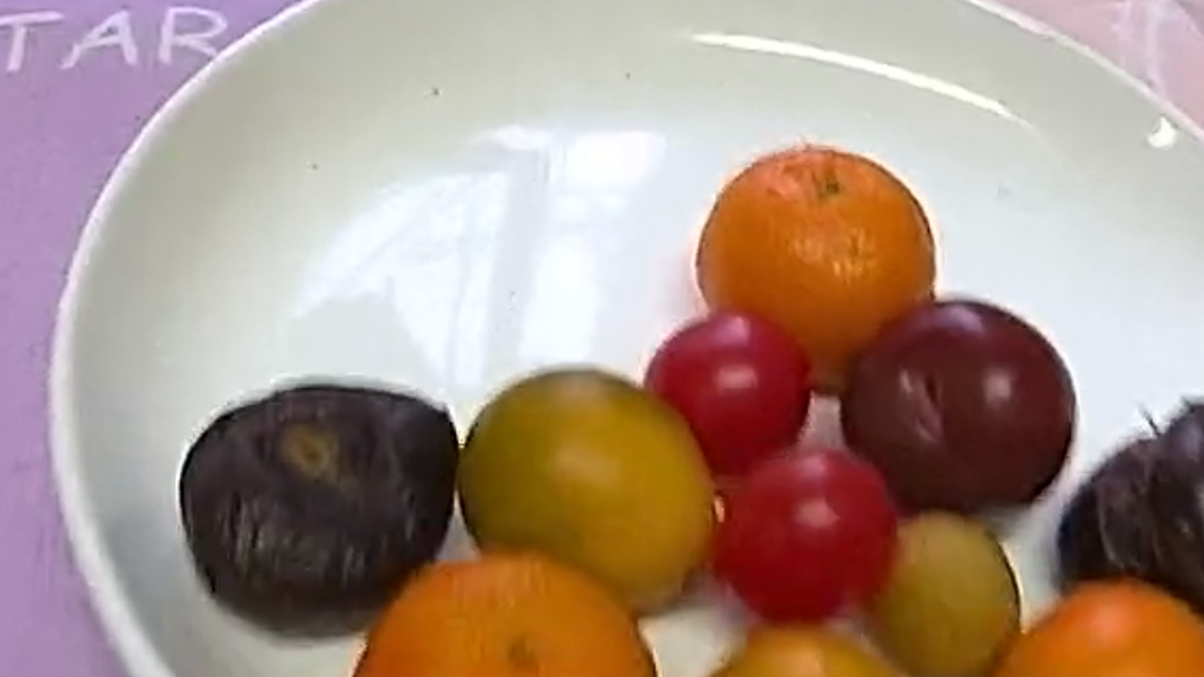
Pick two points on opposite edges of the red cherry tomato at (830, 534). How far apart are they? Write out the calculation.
Real size ≈ 2.8 cm
Edge pixels: (716, 534), (896, 534)
Apparent size = 896 − 716 = 180 px
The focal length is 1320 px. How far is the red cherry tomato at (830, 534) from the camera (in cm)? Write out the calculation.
Distance = focal length × real size / apparent size = 1320 × 2.8 / 180 = 20.5 cm
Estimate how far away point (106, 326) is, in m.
0.214
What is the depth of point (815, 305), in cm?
23.5
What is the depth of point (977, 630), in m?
0.202
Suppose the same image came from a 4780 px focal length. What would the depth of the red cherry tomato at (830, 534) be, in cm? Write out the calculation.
Distance = focal length × real size / apparent size = 4780 × 2.8 / 180 = 74.4 cm
